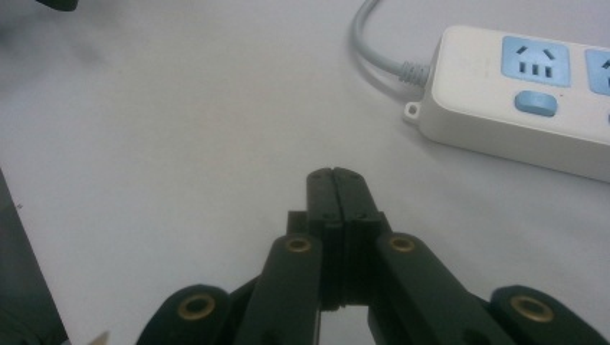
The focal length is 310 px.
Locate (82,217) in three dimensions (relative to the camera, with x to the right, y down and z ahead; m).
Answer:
(-0.120, 0.025, 0.168)

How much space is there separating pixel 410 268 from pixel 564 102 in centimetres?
15.0

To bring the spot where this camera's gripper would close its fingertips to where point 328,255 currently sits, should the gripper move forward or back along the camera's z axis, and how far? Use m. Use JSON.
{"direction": "back", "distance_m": 0.031}

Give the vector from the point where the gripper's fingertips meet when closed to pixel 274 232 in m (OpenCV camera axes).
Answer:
(-0.024, 0.024, 0.048)

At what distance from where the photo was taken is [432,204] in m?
0.16

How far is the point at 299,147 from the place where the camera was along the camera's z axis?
18.4cm

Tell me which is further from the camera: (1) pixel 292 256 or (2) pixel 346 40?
(2) pixel 346 40

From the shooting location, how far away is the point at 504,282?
5.65 inches

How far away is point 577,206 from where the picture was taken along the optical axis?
159mm

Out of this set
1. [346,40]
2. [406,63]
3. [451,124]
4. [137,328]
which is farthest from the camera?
[346,40]

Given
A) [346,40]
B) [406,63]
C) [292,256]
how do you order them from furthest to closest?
[346,40] > [406,63] > [292,256]

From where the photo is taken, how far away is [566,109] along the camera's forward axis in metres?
0.15

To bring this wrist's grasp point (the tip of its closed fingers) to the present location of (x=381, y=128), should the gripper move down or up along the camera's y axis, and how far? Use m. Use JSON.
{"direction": "up", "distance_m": 0.033}

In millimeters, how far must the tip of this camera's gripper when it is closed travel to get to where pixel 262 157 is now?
79

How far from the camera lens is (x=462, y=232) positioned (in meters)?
0.15

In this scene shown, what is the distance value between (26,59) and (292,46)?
0.20 meters

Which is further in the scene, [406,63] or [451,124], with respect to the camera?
[406,63]

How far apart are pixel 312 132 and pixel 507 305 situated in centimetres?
14.4

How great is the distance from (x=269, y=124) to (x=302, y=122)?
0.80 inches

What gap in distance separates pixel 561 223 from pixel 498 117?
0.206 ft

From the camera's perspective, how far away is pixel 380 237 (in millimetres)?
75

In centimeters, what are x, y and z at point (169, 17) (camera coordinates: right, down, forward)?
(-10.9, -12.4, 25.0)

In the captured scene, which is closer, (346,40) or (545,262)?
(545,262)

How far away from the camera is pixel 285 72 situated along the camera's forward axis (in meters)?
0.21

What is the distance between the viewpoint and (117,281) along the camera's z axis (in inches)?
5.96

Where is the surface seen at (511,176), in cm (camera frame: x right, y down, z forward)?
(11.2, 0.2, 16.9)

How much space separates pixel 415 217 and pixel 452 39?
0.11 m
